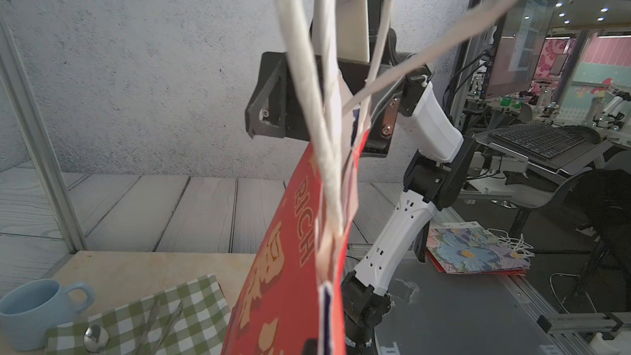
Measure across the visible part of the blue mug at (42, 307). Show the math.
Physical size ≈ 10.7 cm
Edge pixels: (23, 284), (57, 325)
Apparent size = sqrt((57 - 23)^2 + (325 - 284)^2) = 53 px
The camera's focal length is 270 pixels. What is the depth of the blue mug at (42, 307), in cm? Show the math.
Depth = focal length * physical size / apparent size = 270 * 10.7 / 53 = 54.5 cm
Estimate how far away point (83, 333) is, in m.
0.529
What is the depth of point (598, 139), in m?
0.721
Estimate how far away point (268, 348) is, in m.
0.121
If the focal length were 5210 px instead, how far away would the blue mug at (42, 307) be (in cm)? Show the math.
Depth = focal length * physical size / apparent size = 5210 * 10.7 / 53 = 1051.8 cm
